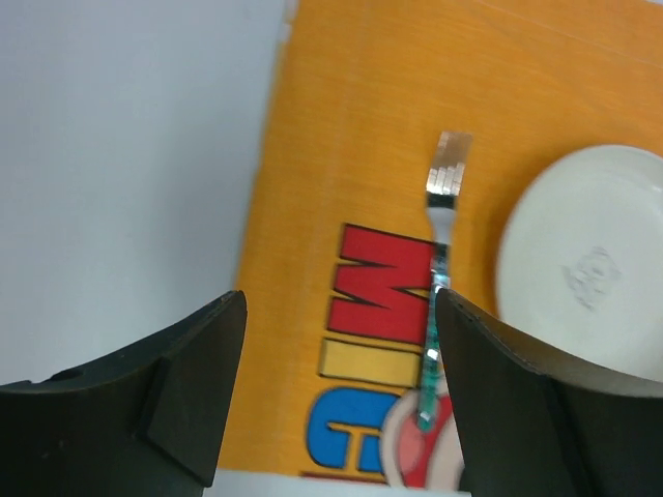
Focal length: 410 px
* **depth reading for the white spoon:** No white spoon in this image.
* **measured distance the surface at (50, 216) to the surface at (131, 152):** 0.063m.
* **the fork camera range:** 0.296m.
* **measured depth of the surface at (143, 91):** 0.259m.
